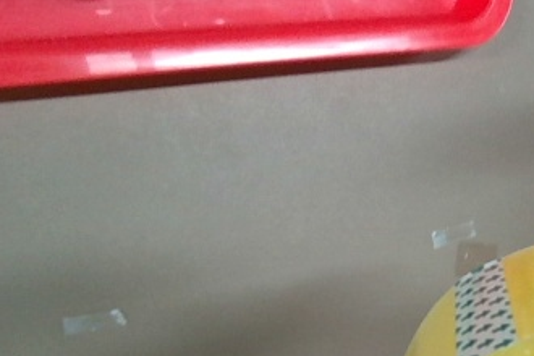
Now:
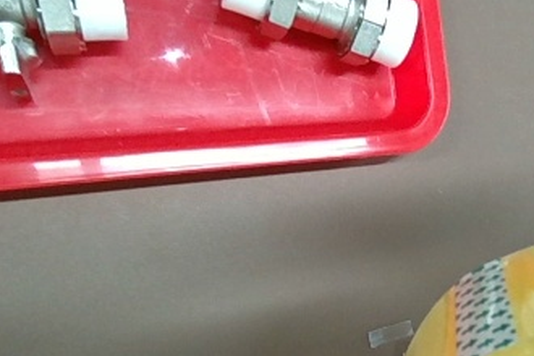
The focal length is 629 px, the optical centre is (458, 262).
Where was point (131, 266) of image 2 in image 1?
[203, 161]
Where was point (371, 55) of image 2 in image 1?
out of view
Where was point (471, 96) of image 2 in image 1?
out of view
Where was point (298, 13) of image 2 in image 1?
out of view
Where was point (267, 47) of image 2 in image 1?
out of view
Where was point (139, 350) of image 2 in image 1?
[214, 244]
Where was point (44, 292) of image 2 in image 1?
[124, 185]
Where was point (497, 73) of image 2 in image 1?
out of view
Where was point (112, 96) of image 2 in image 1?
out of view
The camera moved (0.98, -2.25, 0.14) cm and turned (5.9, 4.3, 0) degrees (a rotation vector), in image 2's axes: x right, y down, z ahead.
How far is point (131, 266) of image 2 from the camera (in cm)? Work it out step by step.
In image 1: (203, 161)
Lens distortion: small
Without the rotation = (203, 161) rotated by (-5.9, -4.3, 0) degrees = (149, 224)
Disparity in y = 224 - 266 = -42 px
Pixels from centre = 224 - 262 = -38 px
Depth = (focal length × move down - pixels from centre × move ahead) / disparity = (629 × (-2.25) - (-38) × 0.14) / (-42) = (-1415.25 - (-5.32)) / (-42) = -1409.93 / (-42) = 33.6 cm
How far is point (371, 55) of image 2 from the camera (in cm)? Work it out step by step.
In image 1: out of view, so can't triangulate
Depth ≈ 36.1 cm
